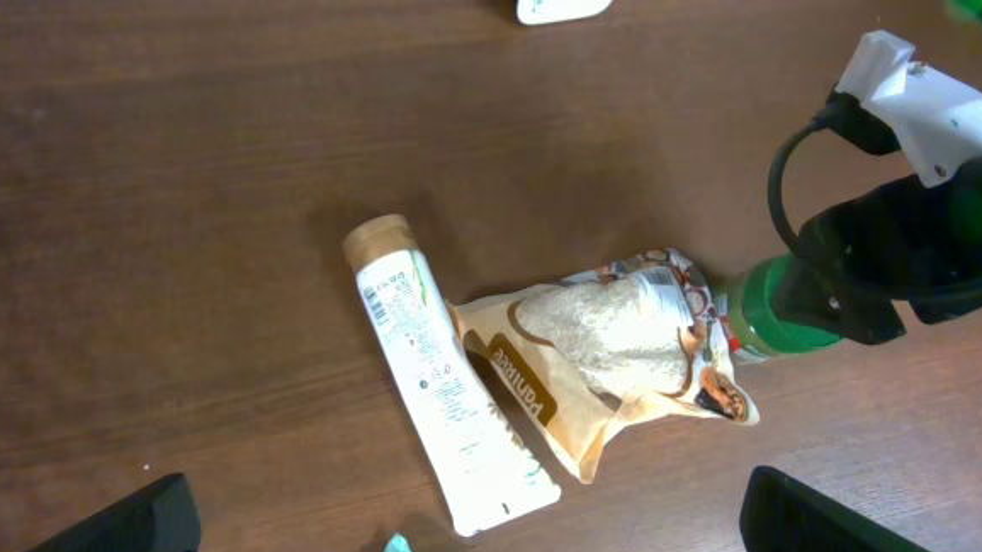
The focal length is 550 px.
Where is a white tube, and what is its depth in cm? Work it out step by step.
Location: (496, 483)
Opposite edges: (388, 216), (511, 518)
Size in pixels = sqrt((511 - 388)**2 + (518 - 216)**2) = 326 px
True size ~ 20.7 cm
Depth = focal length * true size / size in pixels = 550 * 20.7 / 326 = 34.9 cm
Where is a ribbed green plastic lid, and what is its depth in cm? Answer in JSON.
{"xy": [787, 337], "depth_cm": 34.9}
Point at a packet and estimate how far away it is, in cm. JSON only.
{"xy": [602, 342], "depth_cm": 38.6}
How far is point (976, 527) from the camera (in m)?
0.425
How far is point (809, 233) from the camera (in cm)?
27.5
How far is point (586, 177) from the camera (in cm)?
44.7
